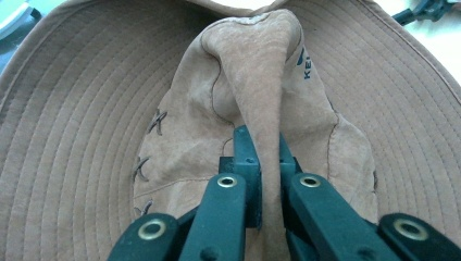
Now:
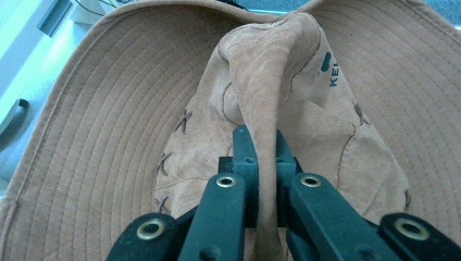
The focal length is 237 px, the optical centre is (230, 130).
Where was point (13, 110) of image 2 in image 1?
[24, 17]
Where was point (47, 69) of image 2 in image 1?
out of view
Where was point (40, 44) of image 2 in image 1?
out of view
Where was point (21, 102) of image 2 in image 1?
[33, 13]
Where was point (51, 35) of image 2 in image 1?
out of view
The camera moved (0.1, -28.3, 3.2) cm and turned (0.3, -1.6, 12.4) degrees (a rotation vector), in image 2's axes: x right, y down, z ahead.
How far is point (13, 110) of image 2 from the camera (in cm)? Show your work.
Match in image 1: (24, 17)
Lens distortion: small
Corrected for the turn = (24, 17) rotated by (-0.3, 1.6, -12.4) degrees = (17, 66)
Parallax in y = 66 - 110 = -44 px
Pixels from centre = 66 - 130 = -64 px
Depth = (focal length * move down - pixels from centre * move ahead) / parallax = (237 * (-28.3) - (-64) * 3.2) / (-44) = (-6707.1 - (-204.8)) / (-44) = -6502.3 / (-44) = 147.8 cm
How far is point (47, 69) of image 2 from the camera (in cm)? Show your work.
Match in image 1: out of view, so can't triangulate
Estimated depth ≈ 158.3 cm
